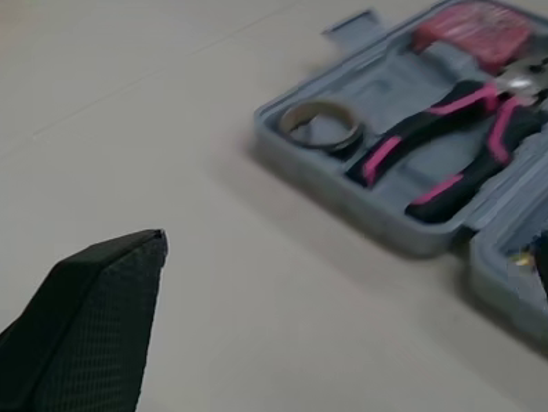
**Question:** Let me know whether the spot at pixel (x=475, y=192) is farther from the camera than 54 centimetres.
**Answer:** no

**Question:** Could you estimate how far the spot at pixel (x=534, y=46) is from the camera? No need to be exact.
**Answer:** 33 centimetres

**Question:** Judging from the image, how far is the spot at pixel (x=383, y=53) from the spot at pixel (x=300, y=93)? No need to be exact.
**Answer:** 6 centimetres

**Question:** Estimate depth: the spot at pixel (x=497, y=216). No need to be exact.
**Answer:** 22 centimetres

**Question:** Please determine whether the spot at pixel (x=300, y=93) is closer to the camera than the spot at pixel (x=420, y=407).
**Answer:** no

**Question:** Tell me: the spot at pixel (x=381, y=261) or the spot at pixel (x=383, y=53), which is nearer the camera?
**Answer:** the spot at pixel (x=381, y=261)

